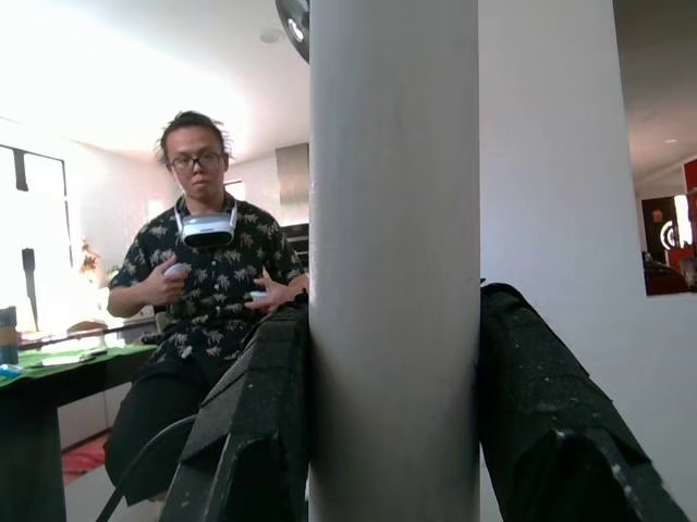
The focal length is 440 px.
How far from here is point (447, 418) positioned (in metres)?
0.074

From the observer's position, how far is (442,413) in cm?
7.3

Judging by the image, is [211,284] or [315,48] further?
[211,284]

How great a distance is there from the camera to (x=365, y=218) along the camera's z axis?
71 mm

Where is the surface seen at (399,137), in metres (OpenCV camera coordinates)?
(0.008, -0.018, 0.070)

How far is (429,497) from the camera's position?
74 millimetres

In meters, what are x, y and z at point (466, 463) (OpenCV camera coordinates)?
(0.021, 0.037, 0.078)

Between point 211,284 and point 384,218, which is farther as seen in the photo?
point 211,284

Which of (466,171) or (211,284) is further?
(211,284)

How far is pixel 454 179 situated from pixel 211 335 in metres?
1.272

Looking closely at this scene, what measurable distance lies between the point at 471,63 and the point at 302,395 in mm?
63

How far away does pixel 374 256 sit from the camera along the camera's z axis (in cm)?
7.1

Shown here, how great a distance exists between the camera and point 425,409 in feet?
0.237

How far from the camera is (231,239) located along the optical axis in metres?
1.327

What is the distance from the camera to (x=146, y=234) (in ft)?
4.399

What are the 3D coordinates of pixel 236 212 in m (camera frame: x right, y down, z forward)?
(-0.341, -0.129, 1.374)

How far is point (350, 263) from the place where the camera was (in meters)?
0.072

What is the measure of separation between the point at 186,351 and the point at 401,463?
125.9cm

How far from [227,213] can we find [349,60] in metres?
1.322

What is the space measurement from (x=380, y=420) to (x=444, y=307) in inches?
0.84

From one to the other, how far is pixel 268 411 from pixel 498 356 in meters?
0.038
